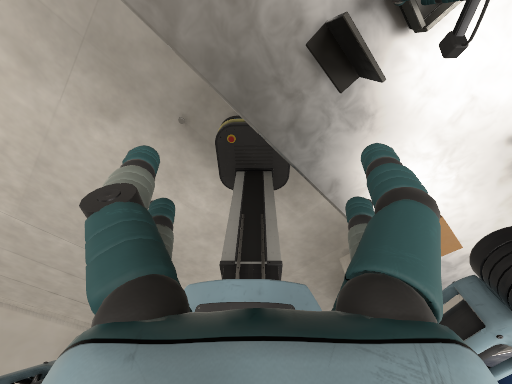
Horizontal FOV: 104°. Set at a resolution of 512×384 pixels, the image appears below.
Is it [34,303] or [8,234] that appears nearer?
[8,234]

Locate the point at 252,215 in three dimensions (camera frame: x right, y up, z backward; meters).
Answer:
(-0.015, -0.103, -0.879)

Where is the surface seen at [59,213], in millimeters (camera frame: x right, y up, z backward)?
(-1727, -189, -1766)

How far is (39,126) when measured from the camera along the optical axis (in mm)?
1327

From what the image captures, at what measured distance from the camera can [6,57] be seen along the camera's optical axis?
3.637 feet

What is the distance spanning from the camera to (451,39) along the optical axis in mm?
240

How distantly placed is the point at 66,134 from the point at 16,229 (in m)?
1.330

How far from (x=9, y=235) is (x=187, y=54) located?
2807 millimetres

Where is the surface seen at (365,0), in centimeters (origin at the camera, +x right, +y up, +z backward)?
(18.7, 32.7, -34.3)

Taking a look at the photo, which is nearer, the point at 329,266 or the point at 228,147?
the point at 228,147

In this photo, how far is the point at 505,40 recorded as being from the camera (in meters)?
0.373

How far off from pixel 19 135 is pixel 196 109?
1244mm

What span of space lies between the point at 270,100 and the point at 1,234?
2951mm

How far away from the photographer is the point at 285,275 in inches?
89.48

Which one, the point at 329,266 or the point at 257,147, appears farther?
the point at 329,266

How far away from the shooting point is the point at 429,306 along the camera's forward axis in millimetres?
43

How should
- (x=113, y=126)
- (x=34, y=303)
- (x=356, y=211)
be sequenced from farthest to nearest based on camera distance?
(x=34, y=303) → (x=113, y=126) → (x=356, y=211)

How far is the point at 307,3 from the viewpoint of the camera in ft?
1.136

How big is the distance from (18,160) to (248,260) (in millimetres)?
1940

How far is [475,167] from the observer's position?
52.4 centimetres

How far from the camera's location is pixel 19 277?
2.346 metres

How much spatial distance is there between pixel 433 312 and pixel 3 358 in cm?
441.4

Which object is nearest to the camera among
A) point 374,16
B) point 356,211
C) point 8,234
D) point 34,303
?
point 356,211
